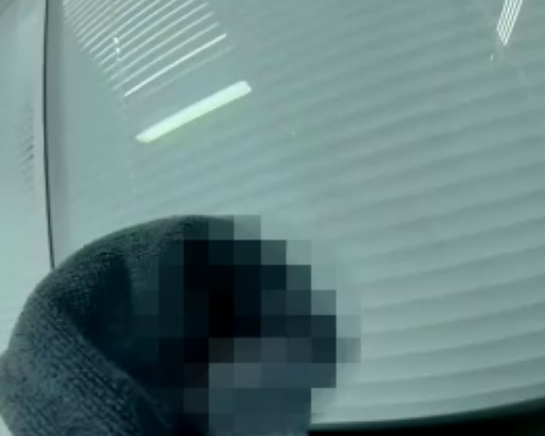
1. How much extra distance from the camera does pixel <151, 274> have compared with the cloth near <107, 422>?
About 2.5 cm.
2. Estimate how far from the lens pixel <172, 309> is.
Approximately 7.9 cm.
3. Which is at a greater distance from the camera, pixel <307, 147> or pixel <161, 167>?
Pixel <161, 167> is farther.
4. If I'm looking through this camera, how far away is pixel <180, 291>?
Maybe 8.2 cm.
